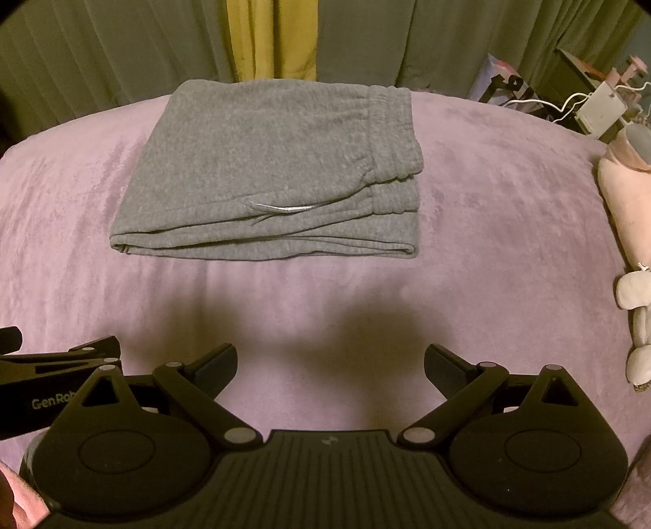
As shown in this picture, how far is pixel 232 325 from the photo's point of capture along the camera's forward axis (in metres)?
0.298

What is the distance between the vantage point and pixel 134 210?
287 millimetres

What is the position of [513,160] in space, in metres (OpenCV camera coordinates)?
(0.293, -0.190, 0.402)

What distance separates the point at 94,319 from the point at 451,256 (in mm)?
433

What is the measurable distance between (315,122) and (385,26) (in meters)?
0.845

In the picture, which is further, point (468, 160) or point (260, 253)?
point (468, 160)

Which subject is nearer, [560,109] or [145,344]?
[145,344]

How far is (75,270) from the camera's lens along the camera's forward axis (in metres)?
0.298

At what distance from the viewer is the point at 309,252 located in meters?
0.319

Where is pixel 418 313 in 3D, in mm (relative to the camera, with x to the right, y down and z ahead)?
(92, 37, 312)

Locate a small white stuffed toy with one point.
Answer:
(639, 325)

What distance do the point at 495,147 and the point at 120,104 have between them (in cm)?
141.4

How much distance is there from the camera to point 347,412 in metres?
0.276

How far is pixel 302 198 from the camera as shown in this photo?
278mm

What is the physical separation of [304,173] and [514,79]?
0.830 m

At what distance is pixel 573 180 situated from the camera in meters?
0.408

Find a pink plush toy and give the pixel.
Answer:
(627, 191)

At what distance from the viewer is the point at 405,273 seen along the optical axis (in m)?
0.325

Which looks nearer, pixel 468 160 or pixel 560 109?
pixel 468 160
